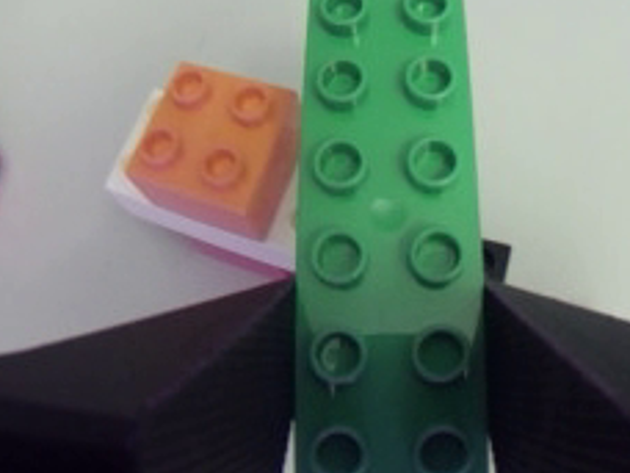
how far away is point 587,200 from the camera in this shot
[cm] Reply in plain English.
Estimated at 17.7 cm.
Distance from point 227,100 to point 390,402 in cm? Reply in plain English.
About 7.5 cm apart.
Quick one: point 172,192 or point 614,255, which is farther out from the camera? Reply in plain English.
Point 614,255, it's more distant.
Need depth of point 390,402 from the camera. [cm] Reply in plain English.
Roughly 10.3 cm from the viewpoint.
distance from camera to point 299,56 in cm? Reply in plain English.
That's 21.1 cm.
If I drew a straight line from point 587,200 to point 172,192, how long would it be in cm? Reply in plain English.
The distance is about 12.0 cm.
